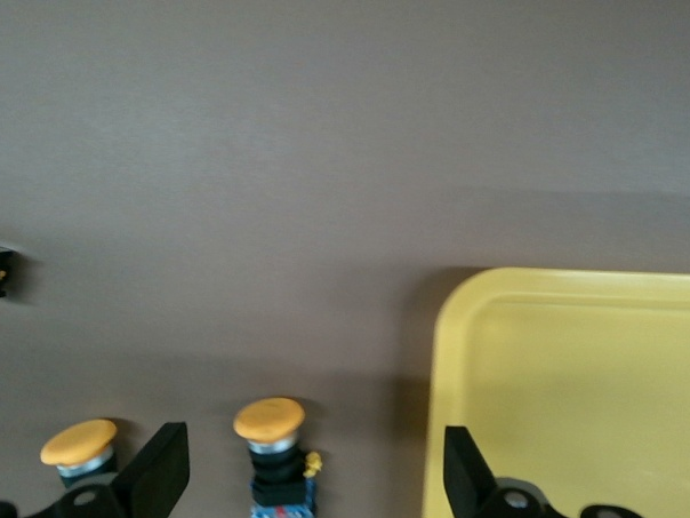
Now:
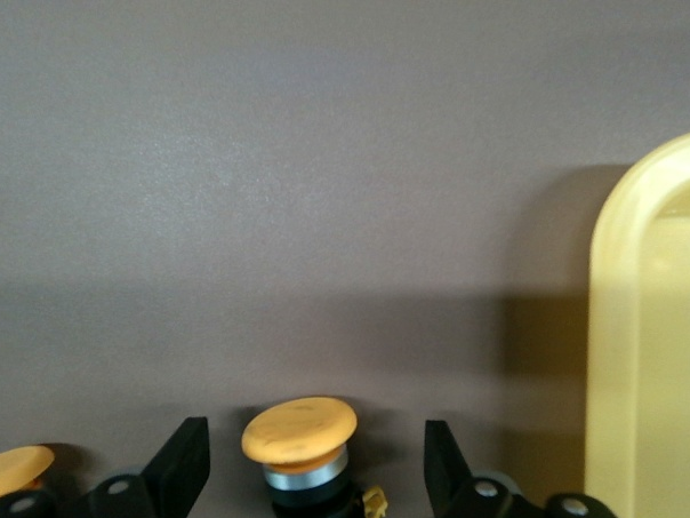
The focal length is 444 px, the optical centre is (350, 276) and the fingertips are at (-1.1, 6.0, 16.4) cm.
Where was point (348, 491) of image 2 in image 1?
[297, 454]
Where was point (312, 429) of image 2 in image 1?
[276, 420]
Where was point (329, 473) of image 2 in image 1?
[286, 446]
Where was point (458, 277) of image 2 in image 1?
[367, 345]
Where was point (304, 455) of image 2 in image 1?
[270, 435]
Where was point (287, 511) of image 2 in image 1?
[260, 465]
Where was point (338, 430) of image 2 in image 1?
[292, 421]
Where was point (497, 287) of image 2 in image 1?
[390, 357]
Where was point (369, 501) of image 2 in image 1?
[309, 459]
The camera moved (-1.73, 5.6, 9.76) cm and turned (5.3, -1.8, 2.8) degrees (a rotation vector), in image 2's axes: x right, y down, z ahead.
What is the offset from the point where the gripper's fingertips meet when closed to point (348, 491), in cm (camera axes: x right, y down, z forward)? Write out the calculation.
Match in image 1: (297, 454)
Lens distortion: small
With the camera's turn undone = (297, 454) rotated by (-5.3, 1.8, -2.8) degrees = (319, 505)
Shift in x = 319 − 348 = -29 px
Pixels from centre = 319 − 350 = -31 px
Depth = (focal length × move right − pixels from centre × move ahead) ÷ shift = (444 × (-1.73) − (-31) × 9.76) ÷ (-29) = (-768.12 − (-302.56)) ÷ (-29) = -465.56 ÷ (-29) = 16.1 cm
Right of the camera = (x − centre x) × depth ÷ focal length = (348 − 350) × 16.1 ÷ 444 = -0.1 cm
Down from the camera = (y − centre y) × depth ÷ focal length = (491 − 276) × 16.1 ÷ 444 = 7.8 cm
From the fingertips = (right, down, depth) − fingertips = (-0.1, 7.8, 16.1) − (-1.1, 6.0, 16.4) = (1.0, 1.8, -0.3) cm
Is that point where the fingertips would close? maybe
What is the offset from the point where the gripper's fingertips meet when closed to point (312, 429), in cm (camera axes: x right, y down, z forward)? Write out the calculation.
Match in image 1: (276, 420)
Lens distortion: small
With the camera's turn undone = (276, 420) rotated by (-5.3, 1.8, -2.8) degrees = (296, 469)
Shift in y = 469 − 429 = 40 px
Pixels from centre = 469 − 276 = 193 px
Depth = (focal length × move down − pixels from centre × move ahead) ÷ shift = (444 × 5.6 − 193 × 9.76) ÷ 40 = (2486.4 − 1883.68) ÷ 40 = 602.72 ÷ 40 = 15.1 cm
Right of the camera = (x − centre x) × depth ÷ focal length = (312 − 350) × 15.1 ÷ 444 = -1.3 cm
Down from the camera = (y − centre y) × depth ÷ focal length = (429 − 276) × 15.1 ÷ 444 = 5.2 cm
From the fingertips = (right, down, depth) − fingertips = (-1.3, 5.2, 15.1) − (-1.1, 6.0, 16.4) = (-0.2, -0.8, -1.3) cm
Is that point where the fingertips would close? yes
